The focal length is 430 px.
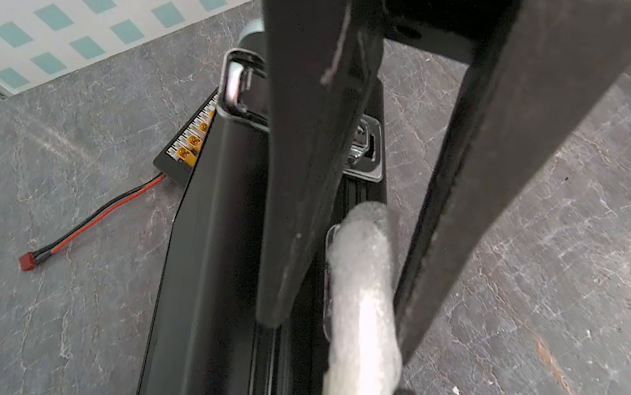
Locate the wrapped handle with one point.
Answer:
(361, 272)

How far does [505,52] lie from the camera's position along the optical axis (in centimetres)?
6.3

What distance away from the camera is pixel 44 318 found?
15.72 inches

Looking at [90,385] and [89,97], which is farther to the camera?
[89,97]

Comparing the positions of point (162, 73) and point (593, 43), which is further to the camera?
point (162, 73)

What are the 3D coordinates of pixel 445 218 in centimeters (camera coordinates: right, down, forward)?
(2.4, 0.3, 7.6)

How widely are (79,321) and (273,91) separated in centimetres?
37.3

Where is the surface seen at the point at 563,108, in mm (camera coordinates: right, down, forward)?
(40, -13, 64)

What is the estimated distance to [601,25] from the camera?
59 millimetres

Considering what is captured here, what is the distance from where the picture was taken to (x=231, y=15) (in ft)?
1.64

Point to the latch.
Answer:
(363,150)

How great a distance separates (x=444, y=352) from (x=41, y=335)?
0.33m

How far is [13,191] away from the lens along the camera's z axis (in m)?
0.49

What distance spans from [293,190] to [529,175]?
44mm

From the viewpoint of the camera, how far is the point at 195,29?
0.51m

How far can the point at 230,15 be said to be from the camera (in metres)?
0.50

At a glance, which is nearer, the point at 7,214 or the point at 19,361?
the point at 19,361

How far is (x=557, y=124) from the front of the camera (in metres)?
0.07

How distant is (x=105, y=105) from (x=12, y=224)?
0.14 meters
